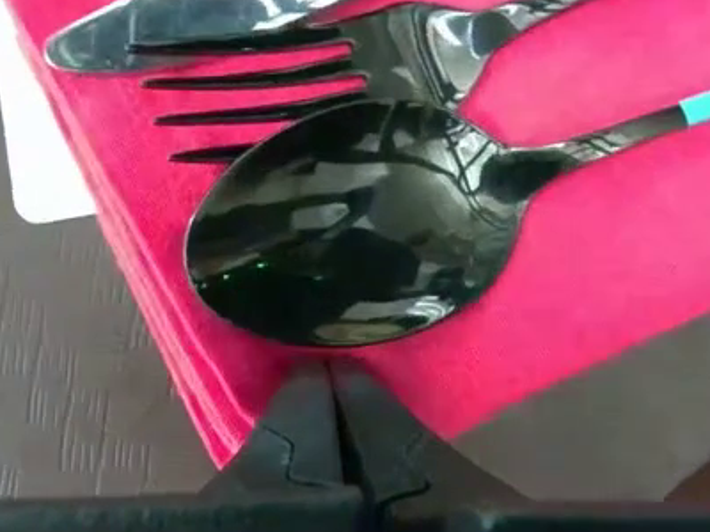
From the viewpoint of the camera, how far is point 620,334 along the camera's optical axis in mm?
114

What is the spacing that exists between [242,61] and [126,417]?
0.243 feet

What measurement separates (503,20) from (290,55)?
0.04 m

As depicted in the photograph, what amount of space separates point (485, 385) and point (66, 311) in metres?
0.08

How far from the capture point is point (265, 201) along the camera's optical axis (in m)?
0.10

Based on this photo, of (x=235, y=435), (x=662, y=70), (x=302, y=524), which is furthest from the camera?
(x=662, y=70)

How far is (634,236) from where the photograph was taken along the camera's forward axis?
0.12 metres

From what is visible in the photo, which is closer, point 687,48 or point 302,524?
point 302,524

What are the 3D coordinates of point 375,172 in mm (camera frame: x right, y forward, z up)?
(3, 107, 17)

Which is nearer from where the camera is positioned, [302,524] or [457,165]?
[302,524]

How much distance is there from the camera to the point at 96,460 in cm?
11.0

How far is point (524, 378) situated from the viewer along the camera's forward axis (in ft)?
0.36

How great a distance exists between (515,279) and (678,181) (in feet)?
0.12

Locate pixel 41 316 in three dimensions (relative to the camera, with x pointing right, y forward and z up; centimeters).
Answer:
(-6.5, 11.1, -1.0)

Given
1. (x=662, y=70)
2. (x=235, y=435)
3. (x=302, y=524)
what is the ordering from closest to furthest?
(x=302, y=524) → (x=235, y=435) → (x=662, y=70)

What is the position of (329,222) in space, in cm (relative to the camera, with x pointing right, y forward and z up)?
(-0.5, 10.5, 0.8)

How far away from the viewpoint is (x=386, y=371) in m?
0.11

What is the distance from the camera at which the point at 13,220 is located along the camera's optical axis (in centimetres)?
11.3

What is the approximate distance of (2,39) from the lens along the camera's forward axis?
0.11 meters

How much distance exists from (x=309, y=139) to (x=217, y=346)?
4.1 centimetres

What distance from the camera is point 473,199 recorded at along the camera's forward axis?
0.362 feet

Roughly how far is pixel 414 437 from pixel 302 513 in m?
0.04

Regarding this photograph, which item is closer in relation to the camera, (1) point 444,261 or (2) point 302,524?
(2) point 302,524
